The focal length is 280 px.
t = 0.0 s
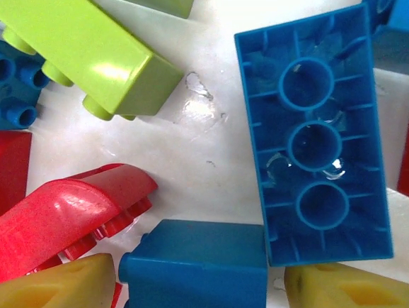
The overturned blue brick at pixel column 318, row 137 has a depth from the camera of 3 in.
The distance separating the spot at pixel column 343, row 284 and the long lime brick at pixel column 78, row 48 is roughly 4 in.
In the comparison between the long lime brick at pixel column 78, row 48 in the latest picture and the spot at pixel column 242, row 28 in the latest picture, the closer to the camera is the long lime brick at pixel column 78, row 48 in the latest picture.
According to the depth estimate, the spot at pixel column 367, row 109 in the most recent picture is 3 in from the camera.
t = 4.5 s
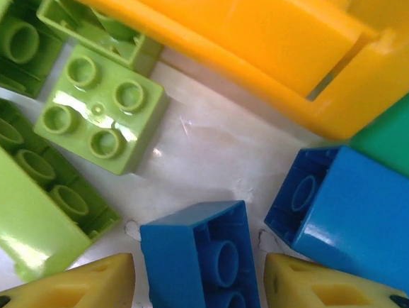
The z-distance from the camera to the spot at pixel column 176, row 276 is 3 in.
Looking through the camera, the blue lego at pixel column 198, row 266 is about 3 in away.
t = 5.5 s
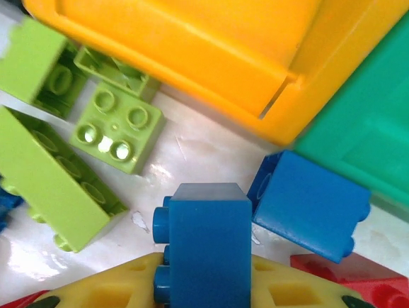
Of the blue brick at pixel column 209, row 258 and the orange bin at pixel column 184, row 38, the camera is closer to the blue brick.
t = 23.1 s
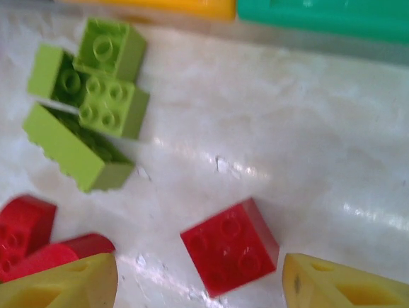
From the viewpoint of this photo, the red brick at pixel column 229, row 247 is 5 in away.
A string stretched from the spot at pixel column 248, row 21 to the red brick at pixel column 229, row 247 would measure 4 in.
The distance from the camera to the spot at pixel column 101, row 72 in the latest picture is 6 in.
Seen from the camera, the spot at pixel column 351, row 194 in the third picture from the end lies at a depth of 3 in.
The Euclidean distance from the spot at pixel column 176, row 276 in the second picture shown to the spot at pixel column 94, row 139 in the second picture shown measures 2 in.
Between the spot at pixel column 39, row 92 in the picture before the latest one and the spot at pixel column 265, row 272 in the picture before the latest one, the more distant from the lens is the spot at pixel column 39, row 92 in the picture before the latest one.
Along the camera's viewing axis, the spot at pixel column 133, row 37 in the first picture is 3 in out.
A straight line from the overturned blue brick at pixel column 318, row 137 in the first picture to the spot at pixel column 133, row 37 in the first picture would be 2 in long.
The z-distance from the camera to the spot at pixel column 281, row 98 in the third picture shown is 4 in.
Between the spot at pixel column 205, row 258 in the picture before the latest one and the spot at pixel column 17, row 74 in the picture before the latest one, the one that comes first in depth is the spot at pixel column 205, row 258 in the picture before the latest one.
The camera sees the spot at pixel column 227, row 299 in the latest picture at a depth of 6 in.
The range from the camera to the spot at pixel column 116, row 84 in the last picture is 6 in.
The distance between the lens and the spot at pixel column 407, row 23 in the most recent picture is 4 in.
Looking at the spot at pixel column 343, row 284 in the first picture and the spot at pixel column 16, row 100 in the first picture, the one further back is the spot at pixel column 16, row 100 in the first picture.
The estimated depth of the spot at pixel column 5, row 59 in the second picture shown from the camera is 3 in.
